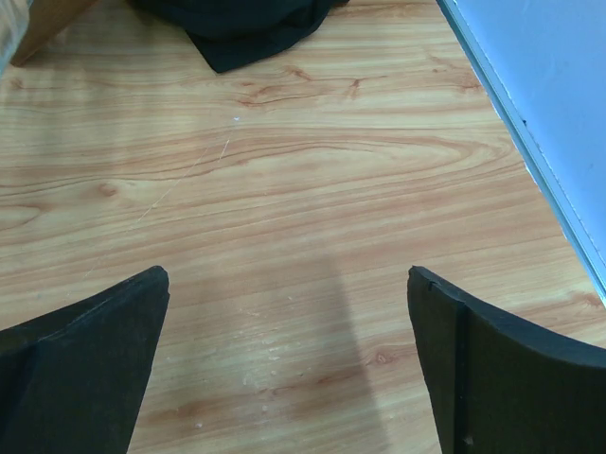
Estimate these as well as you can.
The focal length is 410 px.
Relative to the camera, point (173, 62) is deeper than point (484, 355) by 16.2 centimeters.
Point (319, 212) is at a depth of 22.6 centimeters.
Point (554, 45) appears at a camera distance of 32.3 centimeters.
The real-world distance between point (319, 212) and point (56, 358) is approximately 15.9 centimeters.
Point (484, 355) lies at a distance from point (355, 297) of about 12.3 centimeters.
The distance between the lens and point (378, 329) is 20.4 centimeters.
